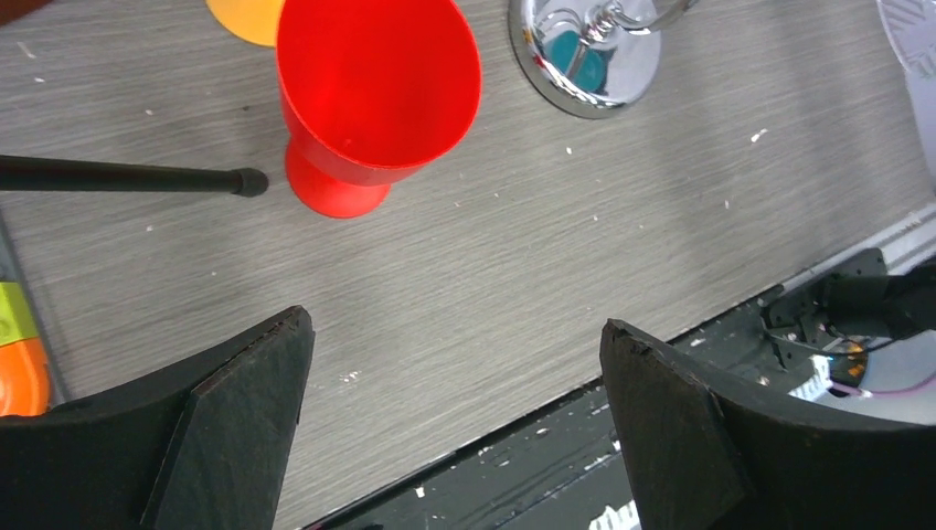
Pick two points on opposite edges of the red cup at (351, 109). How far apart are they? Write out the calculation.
Actual size ≈ 7.5 cm
Edges: (283, 109), (477, 109)
Size in the image = 477 - 283 = 194 px
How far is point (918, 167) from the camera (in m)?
0.59
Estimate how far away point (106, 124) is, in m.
0.29
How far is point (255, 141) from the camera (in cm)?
31.8
